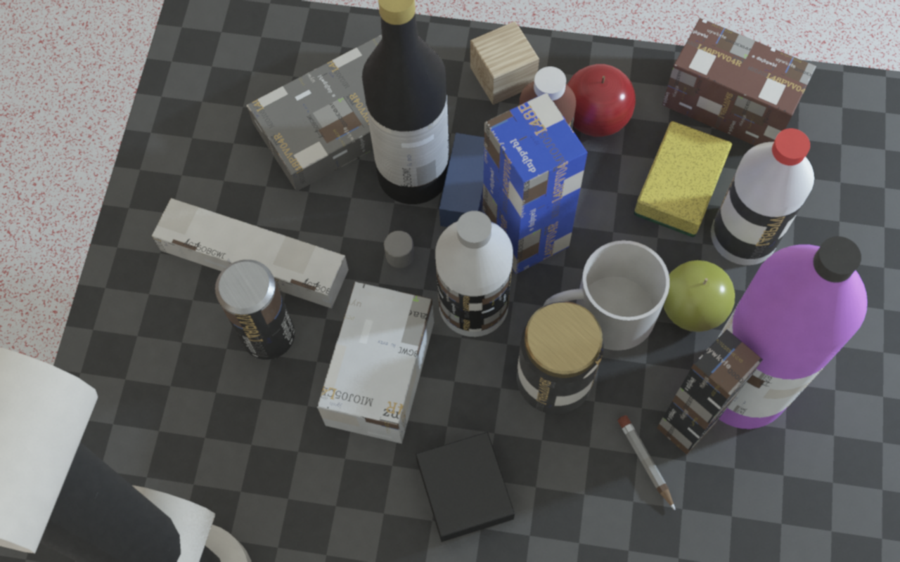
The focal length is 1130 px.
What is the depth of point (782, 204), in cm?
102.5
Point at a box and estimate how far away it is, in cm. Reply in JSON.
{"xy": [736, 83], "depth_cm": 114.0}
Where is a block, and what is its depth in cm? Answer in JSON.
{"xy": [503, 62], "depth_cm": 118.4}
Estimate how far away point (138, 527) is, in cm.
73.1
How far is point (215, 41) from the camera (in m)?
1.263
